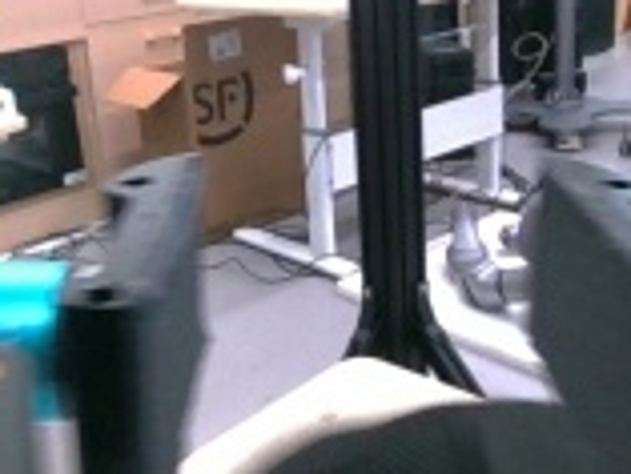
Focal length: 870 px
Point x=331, y=26 lies at roughly 8 ft from the camera.
The distance from the camera to point x=323, y=58 comes out to 7 ft.
In this image, point x=14, y=10 is behind point x=415, y=259 by roughly 3 ft.
Point x=512, y=18 lies at roughly 12 ft from the camera.
In this image, the depth of point x=407, y=243 is roughly 5 ft.
The actual distance between point x=512, y=18 and point x=14, y=10 is close to 7 ft.
Measured in 3D, the distance from point x=331, y=26 to point x=146, y=86 is 2 ft.
The z-distance from the camera to point x=146, y=86 is 8 ft.
